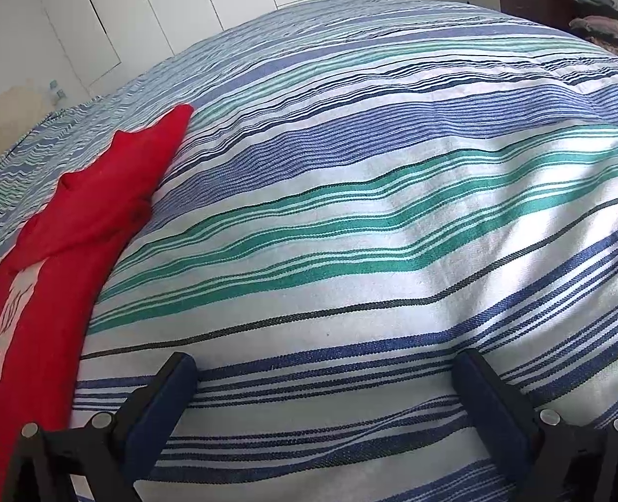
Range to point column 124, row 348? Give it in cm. 11.0 cm
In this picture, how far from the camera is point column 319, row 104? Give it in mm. 199 mm
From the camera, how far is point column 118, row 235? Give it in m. 0.176 m
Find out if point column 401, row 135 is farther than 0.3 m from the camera no
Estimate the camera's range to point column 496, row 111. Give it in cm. 14.9 cm
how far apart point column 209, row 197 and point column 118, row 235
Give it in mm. 77 mm
